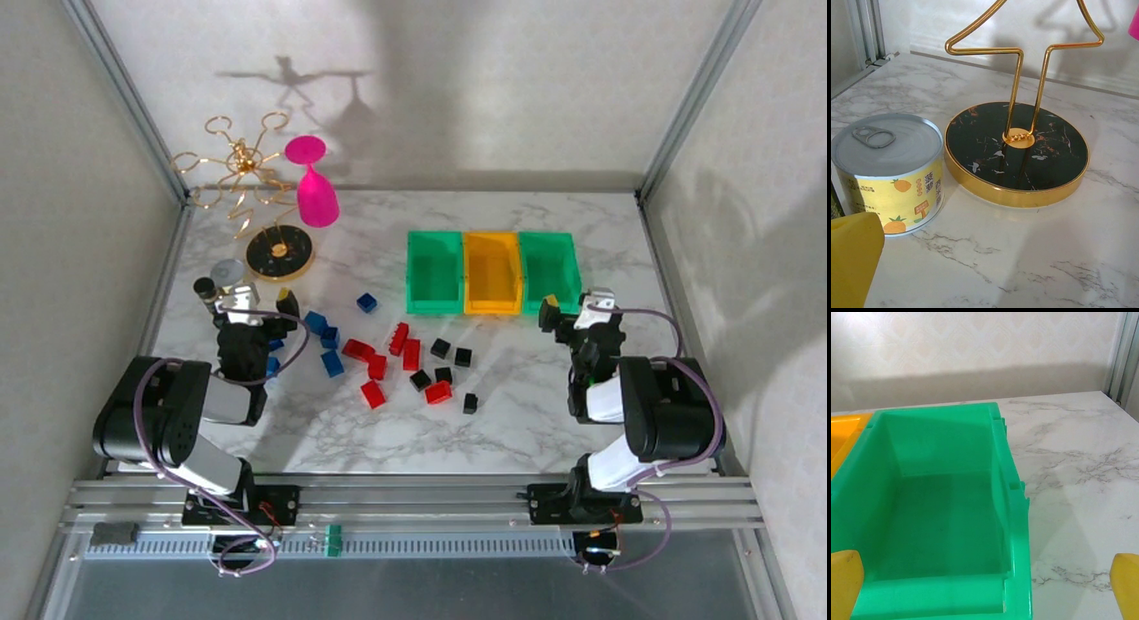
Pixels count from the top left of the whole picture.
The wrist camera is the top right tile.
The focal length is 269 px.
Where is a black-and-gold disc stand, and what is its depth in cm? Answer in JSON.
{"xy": [1017, 153], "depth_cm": 26.8}
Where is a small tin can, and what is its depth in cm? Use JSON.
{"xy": [889, 170], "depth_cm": 17.4}
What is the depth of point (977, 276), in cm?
18.8
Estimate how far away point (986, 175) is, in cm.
23.9
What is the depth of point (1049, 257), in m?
0.207
